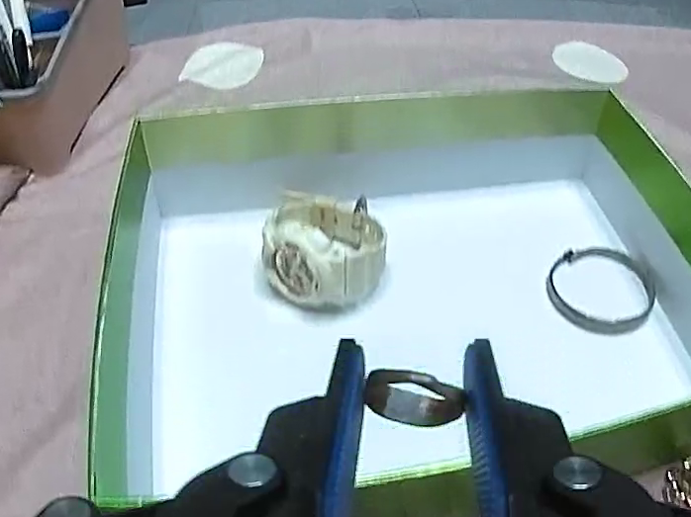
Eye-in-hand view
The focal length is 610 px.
To grasp the white watch, what opening width is needed? 2.3 inches.
Find the depth of the green box. 12.5 inches.
Range to the white watch? 11.1 inches.
